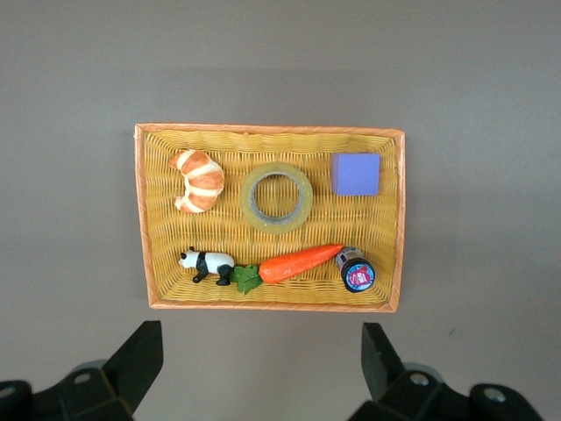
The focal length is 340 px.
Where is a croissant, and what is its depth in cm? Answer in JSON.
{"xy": [199, 180], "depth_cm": 51.0}
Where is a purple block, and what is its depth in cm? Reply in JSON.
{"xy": [356, 174], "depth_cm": 50.1}
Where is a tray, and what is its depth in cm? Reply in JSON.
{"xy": [145, 219], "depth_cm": 51.5}
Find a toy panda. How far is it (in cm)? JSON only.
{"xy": [207, 262], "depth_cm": 55.5}
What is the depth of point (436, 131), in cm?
55.8
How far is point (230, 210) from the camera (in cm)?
57.0
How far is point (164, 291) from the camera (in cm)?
54.6
